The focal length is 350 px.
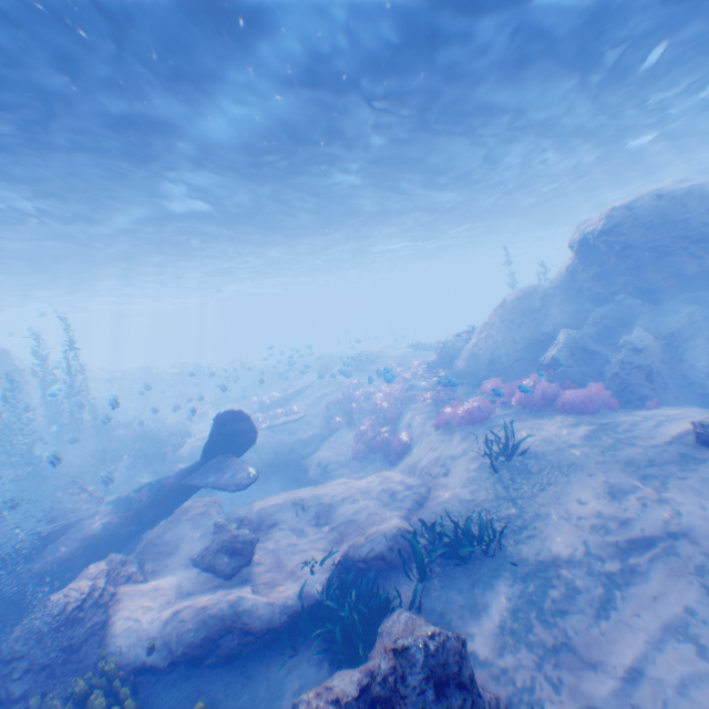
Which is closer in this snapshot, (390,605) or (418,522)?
(390,605)

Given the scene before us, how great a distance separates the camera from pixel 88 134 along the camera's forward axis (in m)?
10.9

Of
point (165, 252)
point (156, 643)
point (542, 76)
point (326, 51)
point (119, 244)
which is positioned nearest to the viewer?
point (156, 643)

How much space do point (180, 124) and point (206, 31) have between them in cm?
387

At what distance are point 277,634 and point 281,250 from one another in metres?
29.1

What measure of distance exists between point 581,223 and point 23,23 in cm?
1745

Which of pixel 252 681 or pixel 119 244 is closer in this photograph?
pixel 252 681

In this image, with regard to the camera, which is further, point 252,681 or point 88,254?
point 88,254

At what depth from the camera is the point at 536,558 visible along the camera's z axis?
22.2 ft

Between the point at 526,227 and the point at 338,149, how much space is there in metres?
31.4

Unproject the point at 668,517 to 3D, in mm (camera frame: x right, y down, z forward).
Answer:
(5589, 2908, 6309)

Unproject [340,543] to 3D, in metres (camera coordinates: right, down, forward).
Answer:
(-0.36, 4.85, 9.10)

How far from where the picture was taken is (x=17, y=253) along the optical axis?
2116cm

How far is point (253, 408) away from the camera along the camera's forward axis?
25.4 metres

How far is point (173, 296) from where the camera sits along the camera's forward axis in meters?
50.9

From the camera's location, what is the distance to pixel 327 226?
2567 cm

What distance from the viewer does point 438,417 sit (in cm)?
1434

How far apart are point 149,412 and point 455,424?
26.1 meters

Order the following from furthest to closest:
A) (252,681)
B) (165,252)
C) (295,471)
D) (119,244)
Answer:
(165,252), (119,244), (295,471), (252,681)

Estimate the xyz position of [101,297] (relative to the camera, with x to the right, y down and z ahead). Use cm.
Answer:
(-3015, -679, 4222)

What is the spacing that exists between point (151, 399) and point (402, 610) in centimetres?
3185

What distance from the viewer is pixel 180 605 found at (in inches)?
282

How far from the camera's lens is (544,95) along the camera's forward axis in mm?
12570
